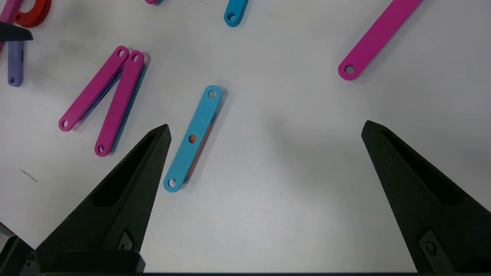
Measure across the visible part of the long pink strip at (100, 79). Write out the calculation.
Physical size ≈ 12.8 cm
Endpoints: (61, 130), (126, 48)
Size in pixels = sqrt((126 - 61)^2 + (130 - 48)^2) = 105 px
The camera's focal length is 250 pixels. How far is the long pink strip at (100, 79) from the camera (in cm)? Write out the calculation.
Depth = focal length * physical size / size in pixels = 250 * 12.8 / 105 = 30.5 cm
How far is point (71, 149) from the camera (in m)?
0.310
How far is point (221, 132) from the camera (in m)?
0.262
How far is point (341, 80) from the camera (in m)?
0.238
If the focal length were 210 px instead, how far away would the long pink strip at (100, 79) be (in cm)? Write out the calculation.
Depth = focal length * physical size / size in pixels = 210 * 12.8 / 105 = 25.6 cm
